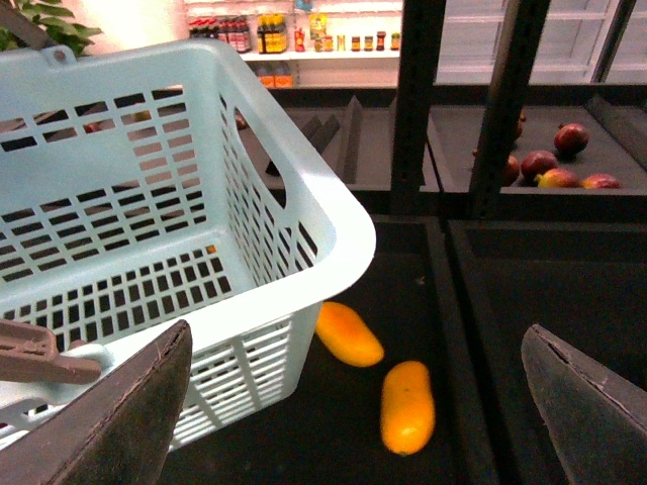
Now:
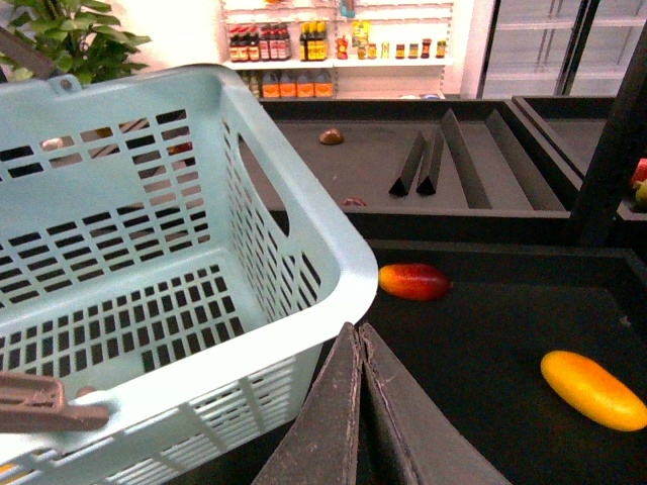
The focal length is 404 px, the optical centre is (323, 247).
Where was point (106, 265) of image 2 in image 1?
[101, 244]
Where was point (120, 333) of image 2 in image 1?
[115, 312]
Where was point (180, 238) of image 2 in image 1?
[176, 219]
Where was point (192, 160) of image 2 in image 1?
[188, 137]
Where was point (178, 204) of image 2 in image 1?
[174, 183]
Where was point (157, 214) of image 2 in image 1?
[152, 193]
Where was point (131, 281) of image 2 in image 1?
[127, 261]
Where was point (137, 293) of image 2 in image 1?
[133, 273]
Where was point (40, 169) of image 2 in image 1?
[34, 143]
